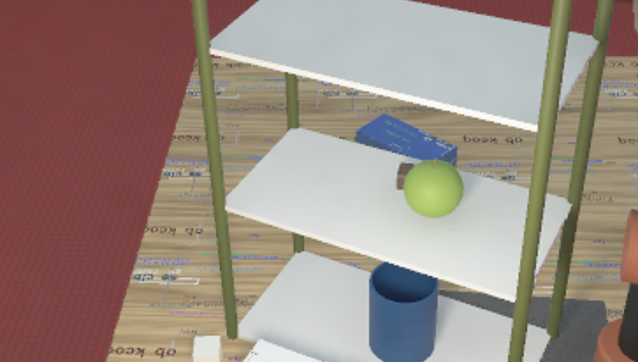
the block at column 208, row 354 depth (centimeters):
113.3
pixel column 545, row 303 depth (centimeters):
123.3
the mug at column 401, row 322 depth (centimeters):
110.3
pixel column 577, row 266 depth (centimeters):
128.6
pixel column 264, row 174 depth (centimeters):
111.8
